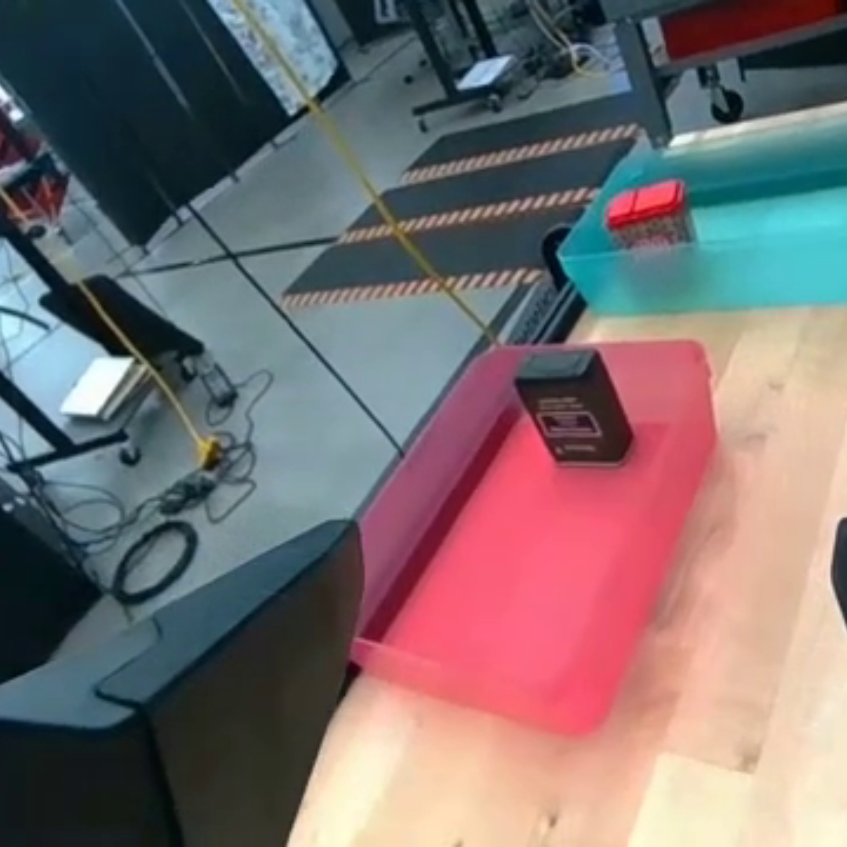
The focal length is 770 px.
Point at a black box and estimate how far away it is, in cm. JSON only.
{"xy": [565, 384], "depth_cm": 49.8}
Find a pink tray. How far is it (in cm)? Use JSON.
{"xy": [518, 544], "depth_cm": 51.5}
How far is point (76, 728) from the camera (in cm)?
5.4
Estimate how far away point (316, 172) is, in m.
4.979
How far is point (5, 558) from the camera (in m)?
2.109
